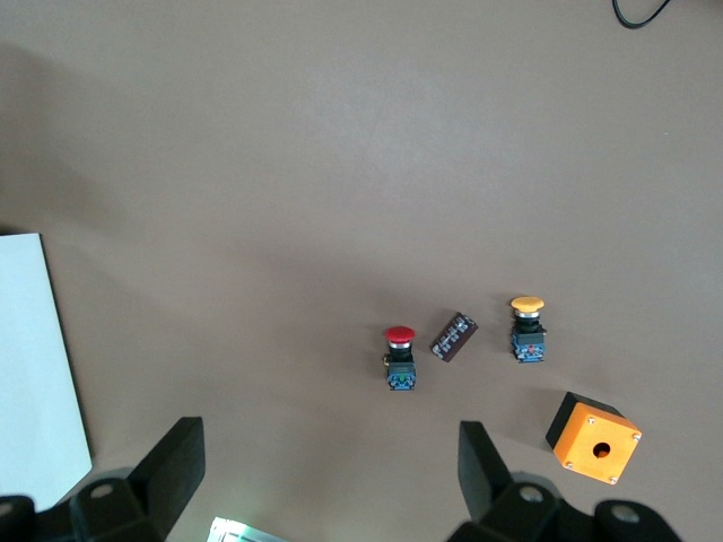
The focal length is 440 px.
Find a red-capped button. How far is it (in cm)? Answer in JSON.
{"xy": [398, 335], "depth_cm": 55.3}
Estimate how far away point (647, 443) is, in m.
0.592
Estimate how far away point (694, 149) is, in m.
0.520
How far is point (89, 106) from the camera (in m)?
0.550
